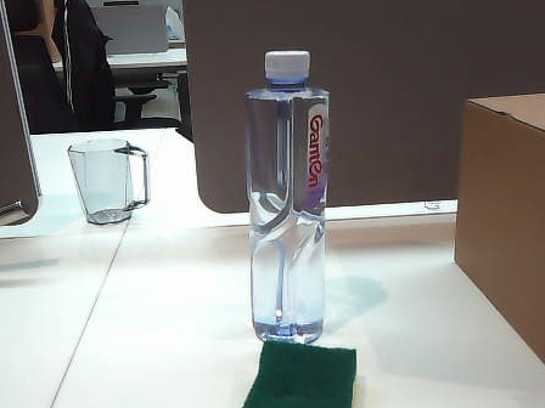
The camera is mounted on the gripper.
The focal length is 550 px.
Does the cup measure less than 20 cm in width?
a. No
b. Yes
b
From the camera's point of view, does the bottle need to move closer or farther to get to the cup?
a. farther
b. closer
a
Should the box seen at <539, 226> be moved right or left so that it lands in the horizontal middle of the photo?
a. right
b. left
b
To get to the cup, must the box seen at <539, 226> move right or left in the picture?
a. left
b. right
a
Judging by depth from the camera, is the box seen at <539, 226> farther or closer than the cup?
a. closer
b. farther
a
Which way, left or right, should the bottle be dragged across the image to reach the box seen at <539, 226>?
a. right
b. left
a
